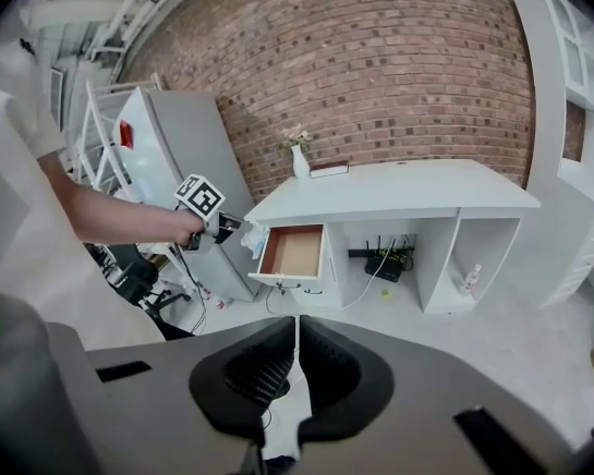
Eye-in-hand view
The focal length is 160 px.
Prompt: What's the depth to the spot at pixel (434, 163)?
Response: Looking through the camera, the spot at pixel (434, 163) is about 0.767 m away.

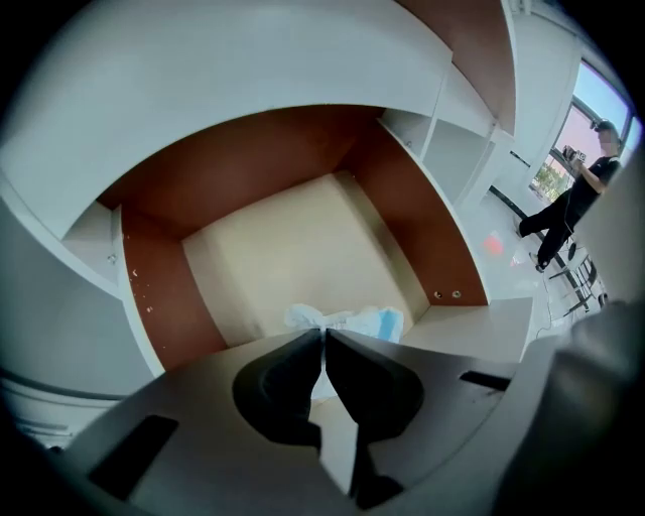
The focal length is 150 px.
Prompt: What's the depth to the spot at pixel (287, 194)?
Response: Looking through the camera, the spot at pixel (287, 194) is about 0.222 m away.

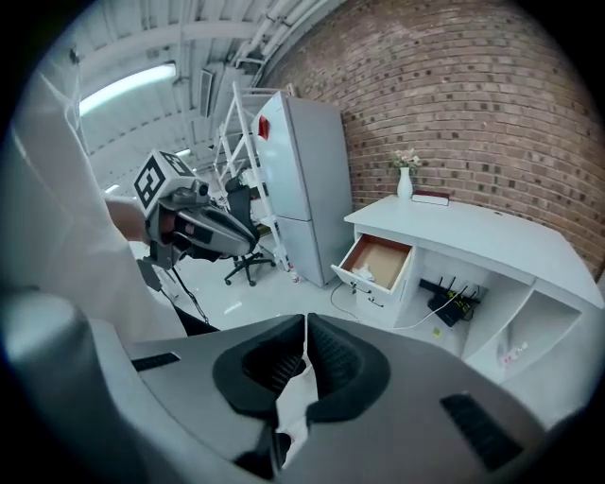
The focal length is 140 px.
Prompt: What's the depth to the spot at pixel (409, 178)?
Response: Looking through the camera, the spot at pixel (409, 178) is about 0.834 m away.

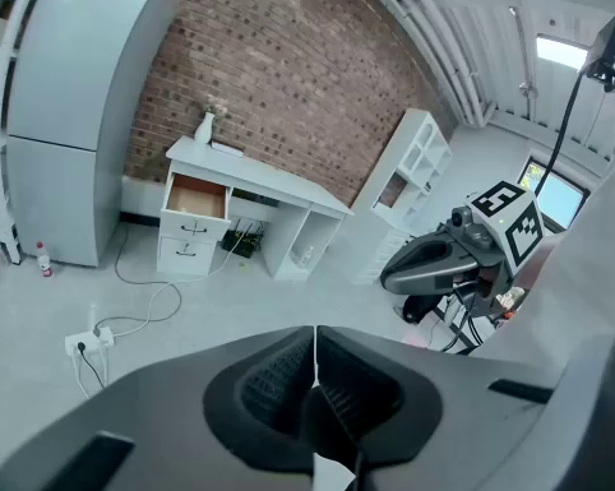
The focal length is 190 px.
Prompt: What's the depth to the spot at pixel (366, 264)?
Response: Looking through the camera, the spot at pixel (366, 264) is about 2.068 m away.

